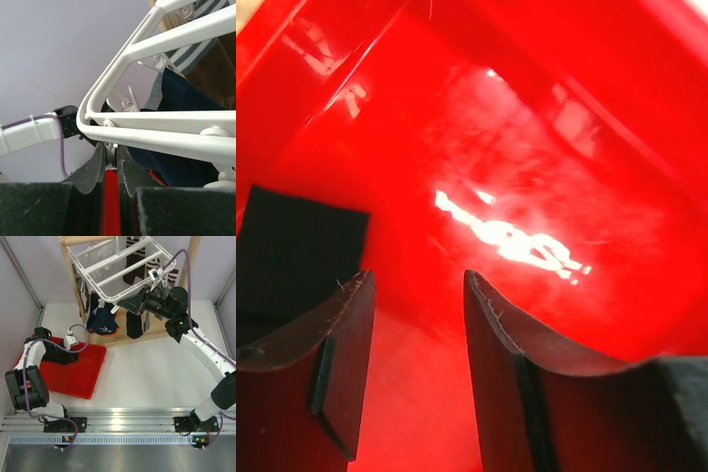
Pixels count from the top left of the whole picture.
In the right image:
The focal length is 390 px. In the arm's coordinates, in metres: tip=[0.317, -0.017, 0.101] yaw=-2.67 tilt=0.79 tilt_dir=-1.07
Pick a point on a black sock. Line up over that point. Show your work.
Black sock: pixel (295, 245)
Going straight down, the gripper lands at: (425, 254)
Gap right in the image: about -0.072 m
Gap up in the image: about 0.005 m
Image right, in the arm's axes = (cos(yaw), sin(yaw)) = (cos(-2.67), sin(-2.67)) = (-0.891, -0.454)
Image up, in the arm's axes = (-sin(yaw), cos(yaw)) = (0.454, -0.891)
Move = gap right * image right + gap up * image up = -0.072 * (-0.891, -0.454) + 0.005 * (0.454, -0.891) = (0.066, 0.028) m
Target = tip + move = (0.317, -0.017) + (0.066, 0.028) = (0.383, 0.011) m
Distance to move = sqrt(0.066^2 + 0.028^2) = 0.072 m
Lined up already (within 0.02 m)? 0.072 >= 0.02, so no
